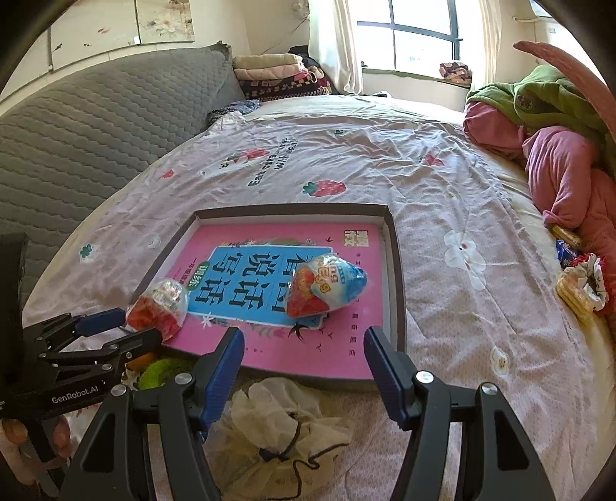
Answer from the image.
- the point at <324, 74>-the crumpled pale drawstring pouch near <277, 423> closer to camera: crumpled pale drawstring pouch near <277, 423>
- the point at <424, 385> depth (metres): 0.069
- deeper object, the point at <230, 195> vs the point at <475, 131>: point at <475, 131>
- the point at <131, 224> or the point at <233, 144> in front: point at <131, 224>
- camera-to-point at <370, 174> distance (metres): 0.424
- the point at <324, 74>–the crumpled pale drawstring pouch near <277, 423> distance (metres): 2.557
